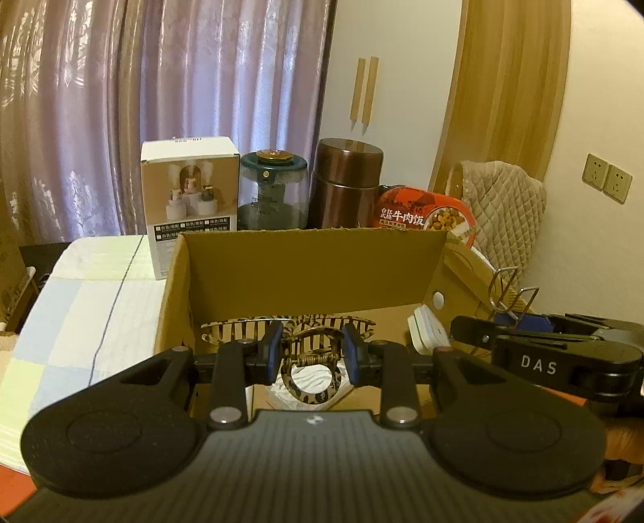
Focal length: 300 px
| brown metal canister position in the image | <346, 185> |
| point <444, 274> to point <215, 122> straight line | 111.8 centimeters. |
| point <336, 303> depth estimate | 38.6 centimeters. |
| point <105, 83> vs the white product carton farther | Point <105, 83>. |
| the red beef-rice meal bowl near <427, 217> behind point <238, 168> (depth) | 14.2 centimeters. |
| cardboard box position in the image | <314, 266> |
